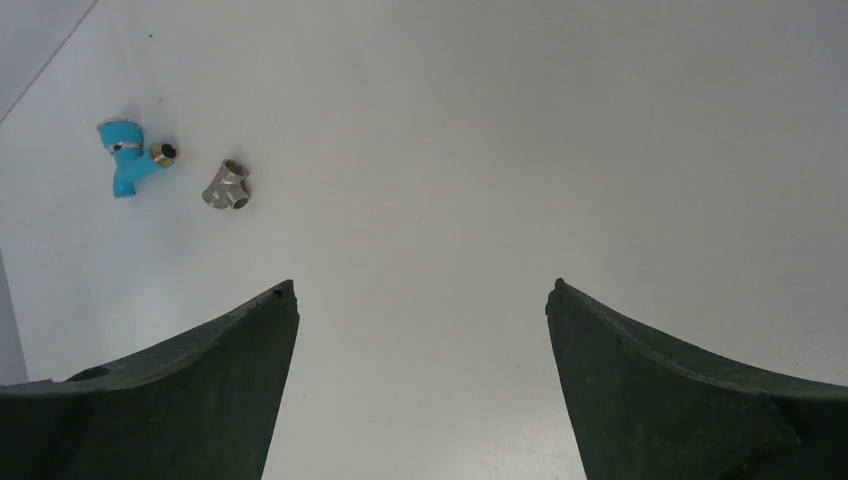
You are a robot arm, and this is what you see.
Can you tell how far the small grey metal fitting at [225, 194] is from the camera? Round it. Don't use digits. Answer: sixteen inches
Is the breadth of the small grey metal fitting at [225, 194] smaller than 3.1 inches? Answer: yes
